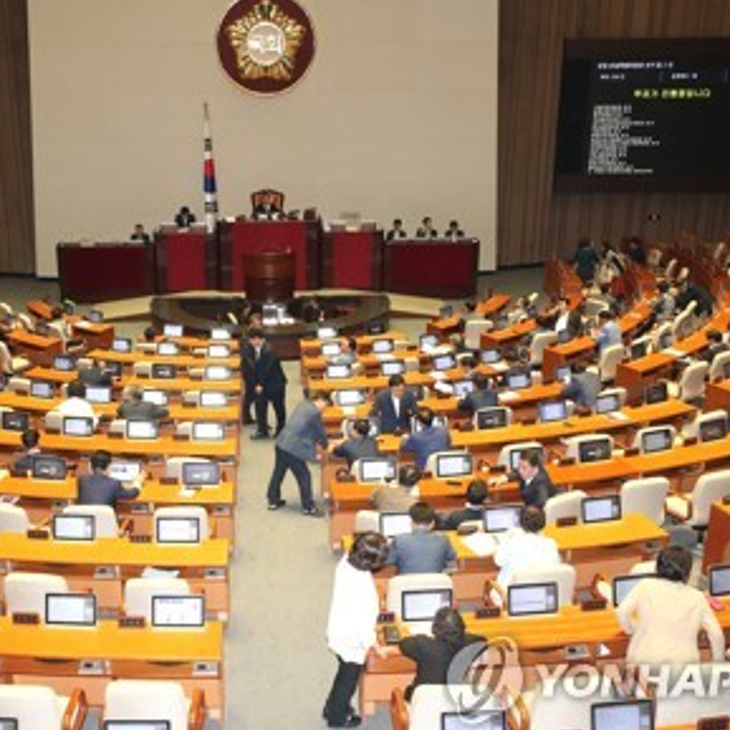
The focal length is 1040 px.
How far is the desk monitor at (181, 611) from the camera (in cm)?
777.0
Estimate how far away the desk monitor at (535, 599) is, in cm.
780.9
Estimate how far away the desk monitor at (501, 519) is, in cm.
916.4
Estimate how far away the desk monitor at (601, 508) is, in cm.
943.0
